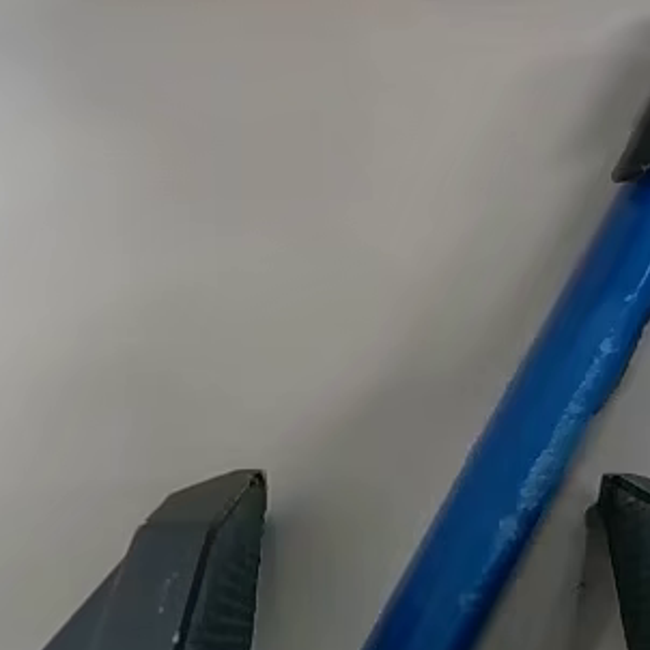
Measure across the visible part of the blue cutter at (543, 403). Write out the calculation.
Physical span ≈ 1.1 cm
Opposite edges: (509, 385), (585, 425)
Apparent span = √((585 - 509)² + (425 - 385)²) = 86 px
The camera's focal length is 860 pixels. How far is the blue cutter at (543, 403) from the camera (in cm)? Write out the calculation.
Depth = focal length × physical span / apparent span = 860 × 1.1 / 86 = 11.0 cm
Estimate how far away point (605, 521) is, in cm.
10.2
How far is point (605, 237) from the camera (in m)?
0.114
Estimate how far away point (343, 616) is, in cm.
10.4
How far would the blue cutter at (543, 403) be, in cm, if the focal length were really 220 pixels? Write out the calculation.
Depth = focal length × physical span / apparent span = 220 × 1.1 / 86 = 2.8 cm
